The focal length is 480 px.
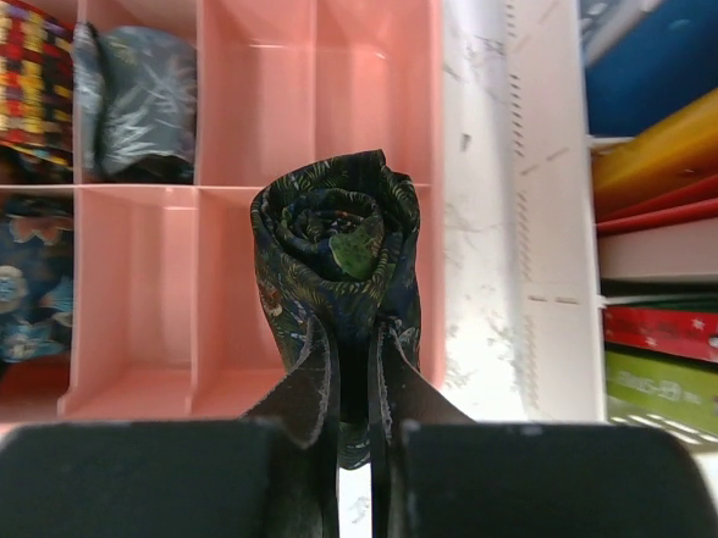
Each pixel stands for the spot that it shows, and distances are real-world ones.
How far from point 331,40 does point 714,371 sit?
0.906ft

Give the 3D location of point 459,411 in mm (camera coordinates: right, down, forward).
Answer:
(17, 24, 79)

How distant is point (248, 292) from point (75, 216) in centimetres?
10.7

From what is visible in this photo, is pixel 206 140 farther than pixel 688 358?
Yes

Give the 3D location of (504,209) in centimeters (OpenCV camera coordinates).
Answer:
(10.0, -4.1, 32.6)

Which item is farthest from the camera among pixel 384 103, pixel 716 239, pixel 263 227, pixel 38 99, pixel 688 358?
pixel 384 103

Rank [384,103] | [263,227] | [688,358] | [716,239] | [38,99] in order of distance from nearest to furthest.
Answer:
1. [263,227]
2. [716,239]
3. [688,358]
4. [38,99]
5. [384,103]

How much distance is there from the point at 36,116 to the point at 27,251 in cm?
6.5

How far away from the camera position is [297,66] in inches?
12.38

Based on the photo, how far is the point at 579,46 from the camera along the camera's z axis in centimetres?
23.5

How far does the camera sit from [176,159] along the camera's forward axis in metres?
0.238

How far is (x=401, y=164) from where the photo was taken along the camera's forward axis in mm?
313

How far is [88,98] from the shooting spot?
8.55 inches

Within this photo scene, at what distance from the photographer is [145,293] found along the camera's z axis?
30.1 cm

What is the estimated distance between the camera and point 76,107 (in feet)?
0.783

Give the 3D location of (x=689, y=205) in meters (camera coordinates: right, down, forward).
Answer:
(0.135, -0.026, 0.192)

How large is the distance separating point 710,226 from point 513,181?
15.6 centimetres

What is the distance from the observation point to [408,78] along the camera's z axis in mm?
298

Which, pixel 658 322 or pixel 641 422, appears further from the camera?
pixel 641 422

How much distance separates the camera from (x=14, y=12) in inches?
8.85

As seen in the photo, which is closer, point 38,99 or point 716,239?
point 716,239

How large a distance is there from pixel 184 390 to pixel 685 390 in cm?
24.7
